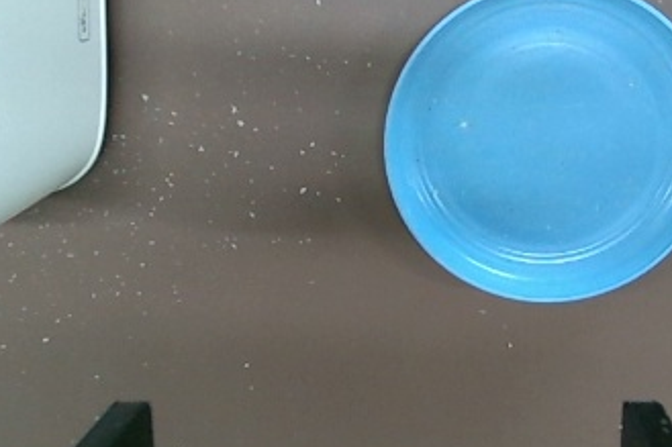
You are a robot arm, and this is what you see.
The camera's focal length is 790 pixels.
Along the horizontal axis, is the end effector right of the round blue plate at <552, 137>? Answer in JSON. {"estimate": false}
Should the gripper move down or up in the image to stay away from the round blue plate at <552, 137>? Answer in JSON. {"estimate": "down"}
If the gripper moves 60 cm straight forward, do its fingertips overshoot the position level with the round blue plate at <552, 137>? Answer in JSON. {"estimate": true}
